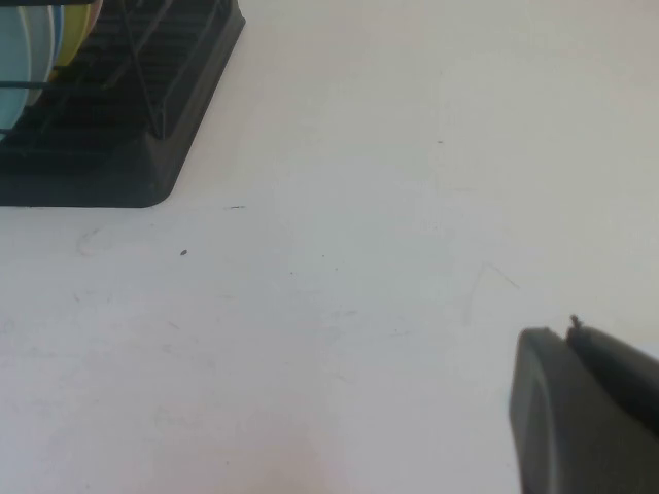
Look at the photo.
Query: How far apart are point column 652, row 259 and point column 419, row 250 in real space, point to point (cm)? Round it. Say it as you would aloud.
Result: twelve centimetres
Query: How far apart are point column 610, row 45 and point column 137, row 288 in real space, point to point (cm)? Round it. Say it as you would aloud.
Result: forty-four centimetres
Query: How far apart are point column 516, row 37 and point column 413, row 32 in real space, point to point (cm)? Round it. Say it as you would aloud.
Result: nine centimetres
